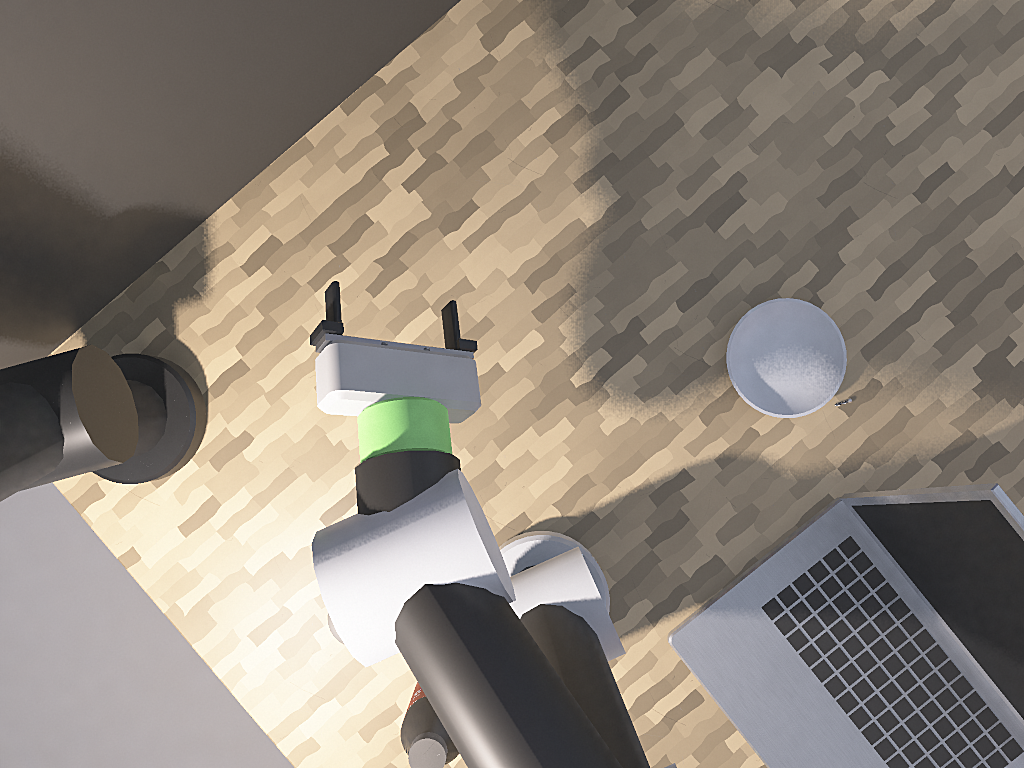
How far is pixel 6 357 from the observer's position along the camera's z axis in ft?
2.531

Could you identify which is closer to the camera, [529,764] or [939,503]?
[529,764]

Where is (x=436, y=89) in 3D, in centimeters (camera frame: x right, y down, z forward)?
(-7.6, -29.5, 83.5)

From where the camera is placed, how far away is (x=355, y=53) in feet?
2.532

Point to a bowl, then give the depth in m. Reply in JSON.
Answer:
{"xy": [786, 358], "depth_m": 0.821}

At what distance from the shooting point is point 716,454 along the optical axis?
82.3 centimetres

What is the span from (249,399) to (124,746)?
1018mm

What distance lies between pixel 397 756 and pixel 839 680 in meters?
0.435

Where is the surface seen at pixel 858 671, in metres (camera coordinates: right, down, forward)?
(0.334, 0.277, 0.803)

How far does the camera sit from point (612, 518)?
822 mm

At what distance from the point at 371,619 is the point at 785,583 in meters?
0.458

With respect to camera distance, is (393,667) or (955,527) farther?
(393,667)

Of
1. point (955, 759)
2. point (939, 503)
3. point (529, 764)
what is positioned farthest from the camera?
point (955, 759)

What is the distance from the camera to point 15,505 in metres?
1.508

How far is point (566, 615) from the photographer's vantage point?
65.4cm

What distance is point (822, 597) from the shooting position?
805mm

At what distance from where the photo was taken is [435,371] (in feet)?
2.003

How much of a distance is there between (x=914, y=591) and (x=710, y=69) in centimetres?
55.0
